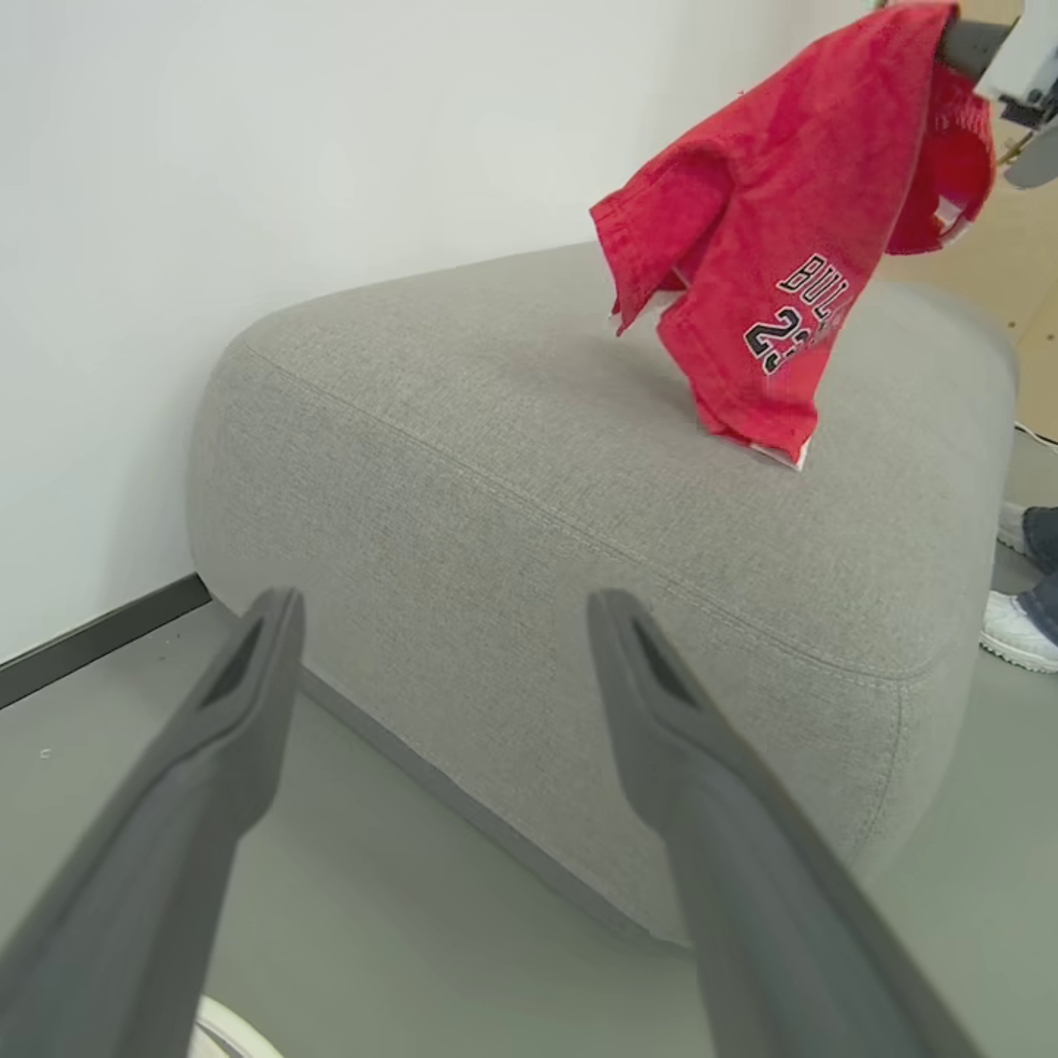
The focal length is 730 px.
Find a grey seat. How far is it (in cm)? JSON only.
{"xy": [550, 484], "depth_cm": 41.5}
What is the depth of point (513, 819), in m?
0.475
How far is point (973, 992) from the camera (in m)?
0.554
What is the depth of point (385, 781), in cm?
63.1
